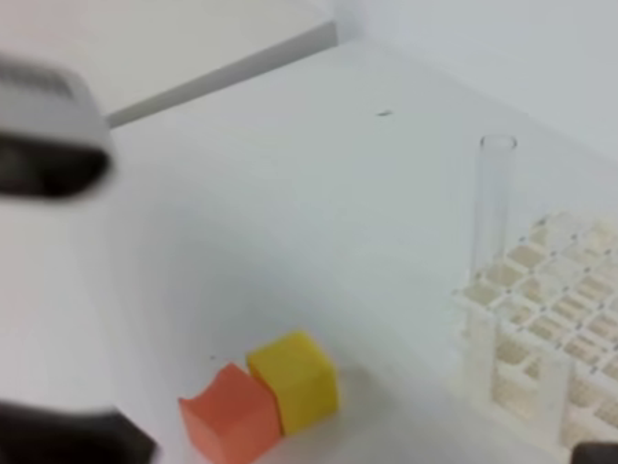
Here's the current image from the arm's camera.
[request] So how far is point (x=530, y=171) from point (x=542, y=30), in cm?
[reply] 9.4 centimetres
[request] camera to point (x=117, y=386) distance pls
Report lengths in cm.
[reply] 42.7 centimetres
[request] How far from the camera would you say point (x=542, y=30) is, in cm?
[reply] 55.7 centimetres
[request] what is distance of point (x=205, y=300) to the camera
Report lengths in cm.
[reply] 47.6 centimetres
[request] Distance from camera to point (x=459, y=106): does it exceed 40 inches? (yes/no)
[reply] No
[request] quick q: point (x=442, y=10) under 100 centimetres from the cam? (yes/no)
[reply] Yes
